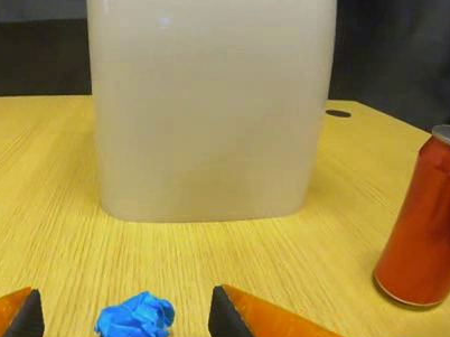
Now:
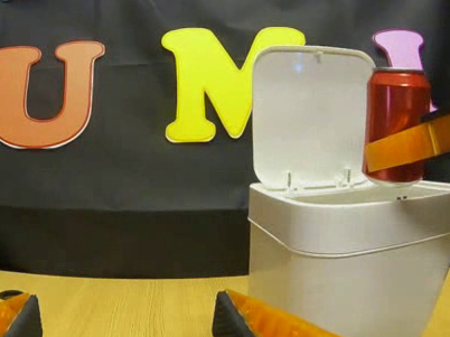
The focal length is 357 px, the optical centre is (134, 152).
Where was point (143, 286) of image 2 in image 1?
[45, 102]
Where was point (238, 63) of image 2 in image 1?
out of view
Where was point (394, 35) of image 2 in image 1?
out of view
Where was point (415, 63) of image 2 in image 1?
out of view
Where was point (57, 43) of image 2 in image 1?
out of view
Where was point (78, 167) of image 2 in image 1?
out of view
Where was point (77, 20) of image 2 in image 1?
out of view
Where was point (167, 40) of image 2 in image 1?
out of view
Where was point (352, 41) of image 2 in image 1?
out of view
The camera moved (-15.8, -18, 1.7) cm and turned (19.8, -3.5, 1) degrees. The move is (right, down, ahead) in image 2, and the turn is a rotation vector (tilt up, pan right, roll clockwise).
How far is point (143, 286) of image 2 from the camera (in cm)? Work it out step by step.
In image 1: (45, 102)
Lens distortion: too large to triangulate
Estimated depth ~ 69.9 cm
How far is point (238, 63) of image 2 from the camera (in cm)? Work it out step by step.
In image 1: out of view, so can't triangulate
Estimated depth ~ 76.6 cm
